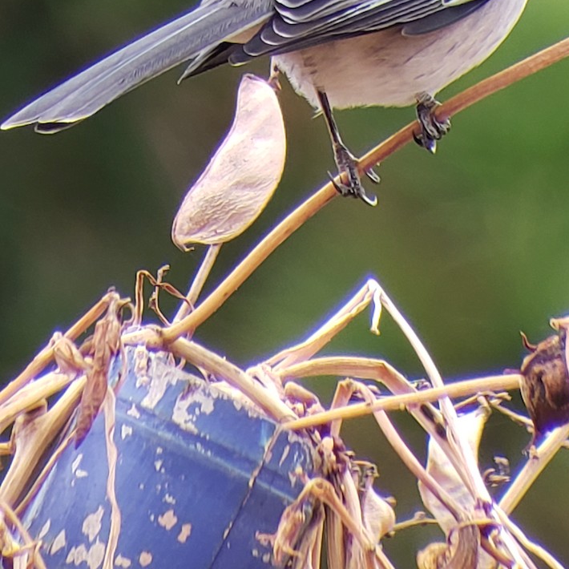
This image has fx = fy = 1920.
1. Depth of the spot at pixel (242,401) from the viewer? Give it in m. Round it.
Its depth is about 0.56 metres.
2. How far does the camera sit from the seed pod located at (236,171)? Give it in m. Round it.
I'd say 0.56 metres.
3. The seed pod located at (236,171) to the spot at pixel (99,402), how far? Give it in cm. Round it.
Approximately 8 centimetres.
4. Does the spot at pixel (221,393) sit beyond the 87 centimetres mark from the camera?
no
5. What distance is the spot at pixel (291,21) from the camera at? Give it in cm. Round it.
Depth: 81 centimetres.
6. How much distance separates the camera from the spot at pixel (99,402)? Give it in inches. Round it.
Looks like 21 inches.
